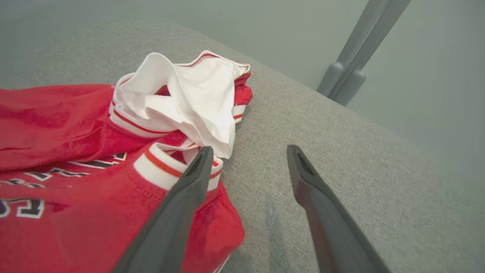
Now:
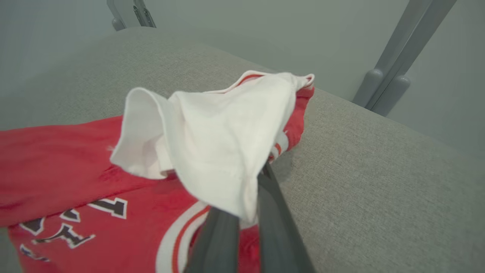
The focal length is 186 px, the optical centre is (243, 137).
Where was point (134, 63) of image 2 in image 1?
[87, 29]
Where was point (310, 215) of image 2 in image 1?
[261, 186]
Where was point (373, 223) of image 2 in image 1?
hidden
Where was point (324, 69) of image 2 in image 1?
[291, 59]
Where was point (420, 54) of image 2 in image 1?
[375, 50]
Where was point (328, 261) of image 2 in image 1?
[274, 227]
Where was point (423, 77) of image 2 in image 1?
[376, 72]
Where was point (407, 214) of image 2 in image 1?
[348, 186]
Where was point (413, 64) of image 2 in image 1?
[369, 60]
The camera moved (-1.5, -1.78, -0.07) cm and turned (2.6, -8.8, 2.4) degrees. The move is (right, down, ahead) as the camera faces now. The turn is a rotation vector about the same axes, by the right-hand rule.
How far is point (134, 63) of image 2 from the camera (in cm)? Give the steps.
Same point in image 1: (87, 29)
Lens distortion: too large to triangulate
Depth: about 36.0 cm
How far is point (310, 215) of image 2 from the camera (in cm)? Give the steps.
Same point in image 1: (261, 186)
Lens distortion: small
Corrected for the turn = (261, 186) rotated by (-2.6, 8.8, -2.4) degrees = (293, 195)
Shift in y = 195 - 215 = -20 px
Pixels from centre = 195 - 137 = 58 px
Depth = (focal length * move down - pixels from centre * move ahead) / shift = (186 * (-1.78) - 58 * (-0.07)) / (-20) = (-331.08 - (-4.06)) / (-20) = -327.02 / (-20) = 16.4 cm
